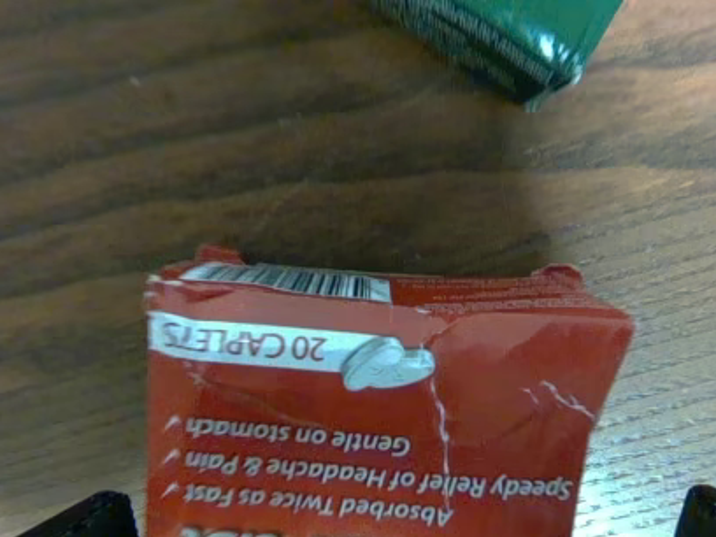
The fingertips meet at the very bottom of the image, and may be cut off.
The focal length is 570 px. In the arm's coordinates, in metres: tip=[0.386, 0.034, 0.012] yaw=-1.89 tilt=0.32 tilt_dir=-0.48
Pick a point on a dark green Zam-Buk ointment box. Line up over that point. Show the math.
Dark green Zam-Buk ointment box: at (520, 42)
Spot straight below the gripper: (389, 519)
Error right in the image ≈ 0.019 m
Error up in the image ≈ 0.077 m
Image right, in the arm's axes = (cos(yaw), sin(yaw)) = (cos(-1.89), sin(-1.89)) = (-0.314, -0.949)
Image up, in the arm's axes = (-sin(yaw), cos(yaw)) = (0.949, -0.314)
Move = error right × image right + error up × image up = 0.019 × (-0.314, -0.949) + 0.077 × (0.949, -0.314) = (0.067, -0.042) m
Target = tip + move = (0.386, 0.034) + (0.067, -0.042) = (0.453, -0.008) m
Distance to move = √(0.067² + (-0.042)²) = 0.079 m
Lined up already (within 0.02 m)? 0.079 ≥ 0.02, so no
